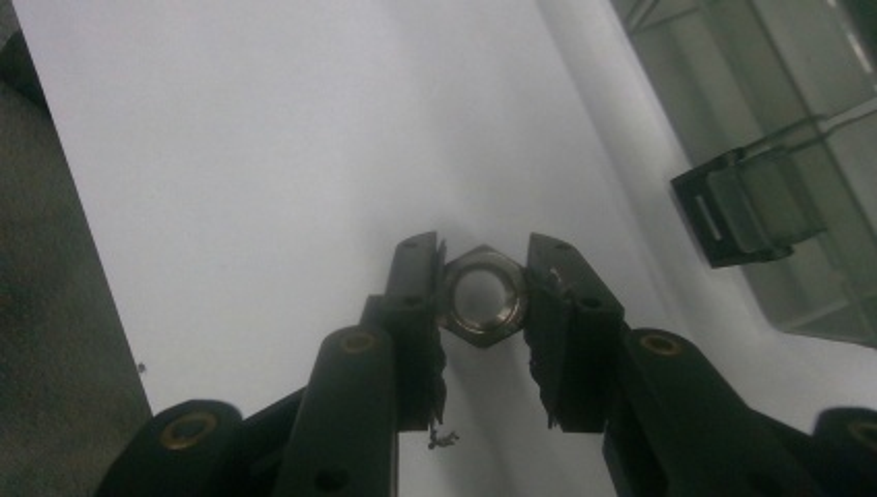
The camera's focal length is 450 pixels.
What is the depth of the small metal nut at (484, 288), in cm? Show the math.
Actual size ≈ 2.1 cm
Edges: (480, 346), (487, 247)
Size in pixels = √((487 − 480)² + (346 − 247)²) = 99 px
Depth = focal length × actual size ÷ size in pixels = 450 × 2.1 ÷ 99 = 9.5 cm
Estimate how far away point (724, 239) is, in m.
0.110
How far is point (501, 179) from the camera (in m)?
0.130
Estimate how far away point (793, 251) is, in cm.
9.6
